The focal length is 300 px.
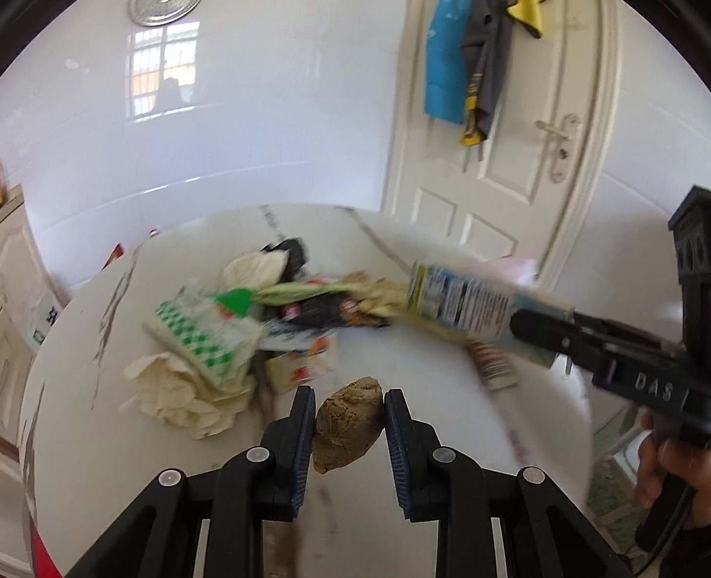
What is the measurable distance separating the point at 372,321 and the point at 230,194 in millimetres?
1078

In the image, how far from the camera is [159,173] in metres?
0.900

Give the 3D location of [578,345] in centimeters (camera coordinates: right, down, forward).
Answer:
(11.9, 2.7, 12.9)

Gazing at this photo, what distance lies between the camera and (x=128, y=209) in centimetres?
88.7

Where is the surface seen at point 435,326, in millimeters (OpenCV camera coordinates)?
(65, 29, 241)

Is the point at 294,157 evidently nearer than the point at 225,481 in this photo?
No

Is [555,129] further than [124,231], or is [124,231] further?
[124,231]

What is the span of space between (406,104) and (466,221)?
617 millimetres

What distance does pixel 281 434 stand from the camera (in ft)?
0.284

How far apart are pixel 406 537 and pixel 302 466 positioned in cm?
10.8

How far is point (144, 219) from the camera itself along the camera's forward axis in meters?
0.947

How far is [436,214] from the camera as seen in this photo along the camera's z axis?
127.8 centimetres

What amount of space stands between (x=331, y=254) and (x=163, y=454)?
0.281m

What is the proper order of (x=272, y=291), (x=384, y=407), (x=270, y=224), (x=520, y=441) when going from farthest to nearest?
(x=270, y=224) > (x=272, y=291) > (x=520, y=441) > (x=384, y=407)

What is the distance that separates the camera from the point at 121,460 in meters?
0.133

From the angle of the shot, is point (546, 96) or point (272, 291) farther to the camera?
point (546, 96)

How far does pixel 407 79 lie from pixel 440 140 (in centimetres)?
36.1

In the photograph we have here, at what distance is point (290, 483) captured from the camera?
67mm

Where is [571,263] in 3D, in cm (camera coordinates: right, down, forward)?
(68.2, -9.5, 79.3)

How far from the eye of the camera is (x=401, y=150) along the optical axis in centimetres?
133.5

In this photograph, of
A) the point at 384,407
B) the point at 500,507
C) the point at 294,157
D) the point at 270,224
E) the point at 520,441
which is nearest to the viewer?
the point at 500,507

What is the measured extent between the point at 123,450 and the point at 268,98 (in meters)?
1.204

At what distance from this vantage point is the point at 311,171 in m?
1.261
